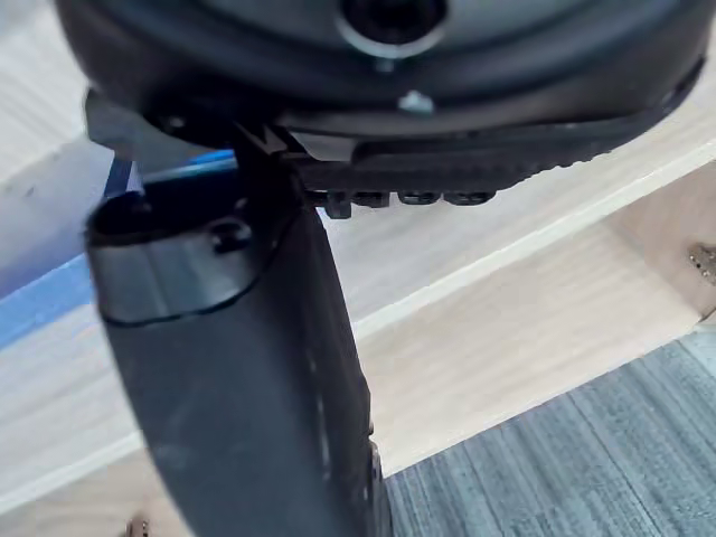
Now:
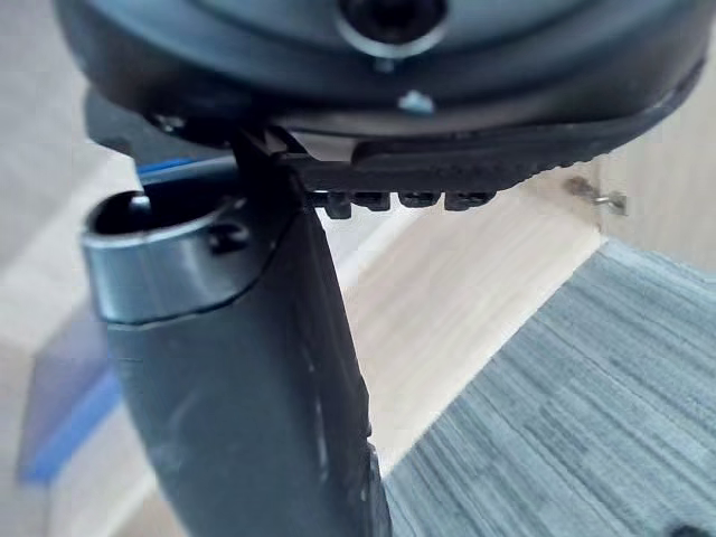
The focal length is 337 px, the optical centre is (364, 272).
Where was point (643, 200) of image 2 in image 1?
out of view
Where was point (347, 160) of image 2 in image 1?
on the gripper
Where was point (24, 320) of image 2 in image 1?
out of view
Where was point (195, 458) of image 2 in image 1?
moved
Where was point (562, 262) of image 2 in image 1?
[634, 344]
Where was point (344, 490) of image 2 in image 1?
on the gripper
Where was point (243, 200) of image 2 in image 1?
on the gripper
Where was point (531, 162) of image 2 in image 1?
on the gripper
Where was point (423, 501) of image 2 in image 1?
out of view
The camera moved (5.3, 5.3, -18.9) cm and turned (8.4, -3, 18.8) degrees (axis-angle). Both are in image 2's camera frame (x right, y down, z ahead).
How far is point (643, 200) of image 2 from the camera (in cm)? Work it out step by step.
Match in image 1: out of view, so can't triangulate
Depth by eye ≈ 47.0 cm
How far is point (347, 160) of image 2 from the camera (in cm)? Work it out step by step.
Match in image 1: it moves with the camera, so can't triangulate
Depth by eye ≈ 6.7 cm
